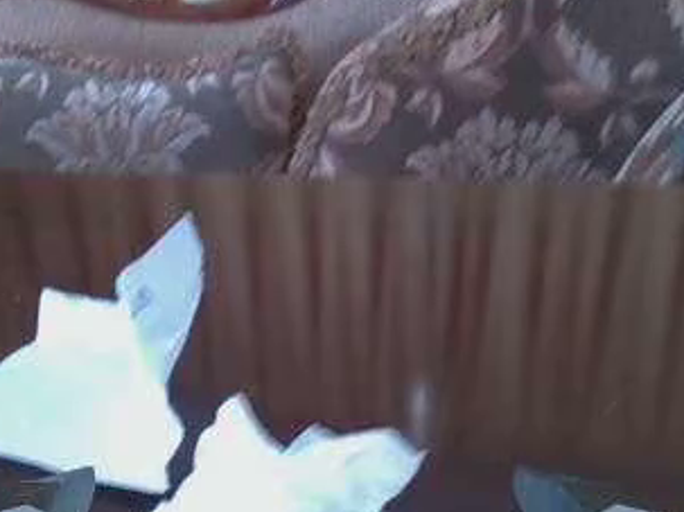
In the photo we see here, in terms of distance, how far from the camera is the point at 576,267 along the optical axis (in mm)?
438

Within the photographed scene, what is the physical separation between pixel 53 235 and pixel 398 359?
0.730 feet

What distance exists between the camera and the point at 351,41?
1.593 m

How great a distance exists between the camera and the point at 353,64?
144.0 centimetres

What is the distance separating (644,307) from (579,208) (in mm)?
110

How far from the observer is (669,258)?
44.4 centimetres

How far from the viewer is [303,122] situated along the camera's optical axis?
4.993ft

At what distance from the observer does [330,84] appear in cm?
145.6

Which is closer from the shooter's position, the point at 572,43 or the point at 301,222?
the point at 301,222

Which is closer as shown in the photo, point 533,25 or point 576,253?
point 576,253

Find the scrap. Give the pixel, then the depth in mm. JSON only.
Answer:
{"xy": [285, 492], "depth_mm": 246}

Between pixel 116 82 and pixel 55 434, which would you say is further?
pixel 116 82

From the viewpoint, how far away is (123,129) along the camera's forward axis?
58.97 inches

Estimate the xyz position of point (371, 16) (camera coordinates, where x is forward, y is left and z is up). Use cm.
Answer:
(160.0, -5.0, 42.7)

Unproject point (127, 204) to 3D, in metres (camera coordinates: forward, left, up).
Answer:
(0.515, 0.127, 0.031)

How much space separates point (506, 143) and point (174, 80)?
573 millimetres

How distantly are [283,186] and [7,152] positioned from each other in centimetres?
111.7

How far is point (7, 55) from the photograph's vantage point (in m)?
1.523
